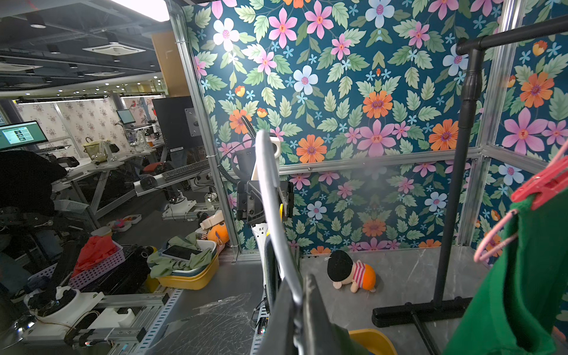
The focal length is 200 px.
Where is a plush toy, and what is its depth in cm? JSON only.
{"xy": [344, 271], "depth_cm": 73.4}
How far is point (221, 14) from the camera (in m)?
0.653
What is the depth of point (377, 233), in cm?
92.6
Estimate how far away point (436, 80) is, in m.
0.671
